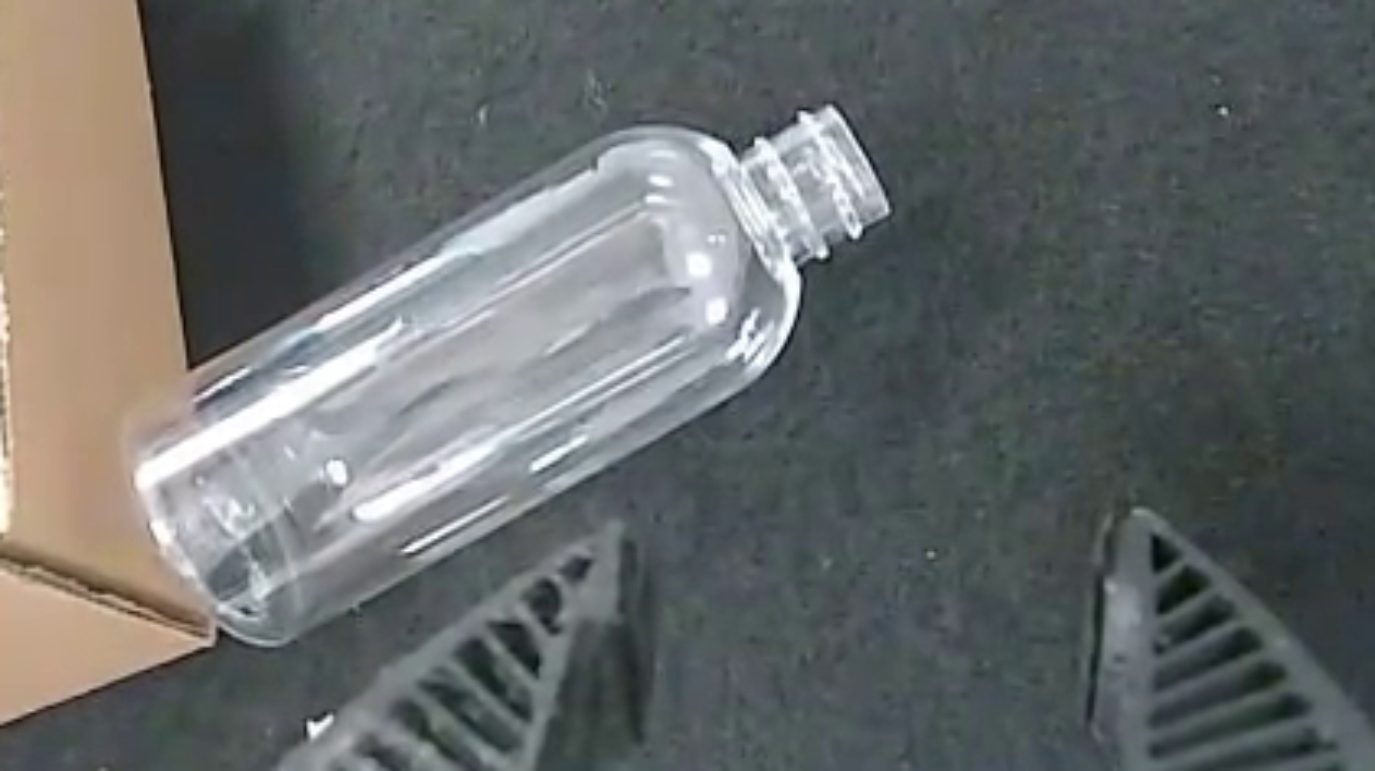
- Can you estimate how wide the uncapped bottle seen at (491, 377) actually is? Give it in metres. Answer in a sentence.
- The uncapped bottle seen at (491, 377) measures 0.041 metres across.
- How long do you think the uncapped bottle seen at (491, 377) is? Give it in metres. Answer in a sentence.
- Tip to tip, the uncapped bottle seen at (491, 377) measures about 0.109 metres.
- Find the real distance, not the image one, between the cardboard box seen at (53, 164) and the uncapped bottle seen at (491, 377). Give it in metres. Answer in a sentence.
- The distance of the cardboard box seen at (53, 164) from the uncapped bottle seen at (491, 377) is about 0.085 metres.
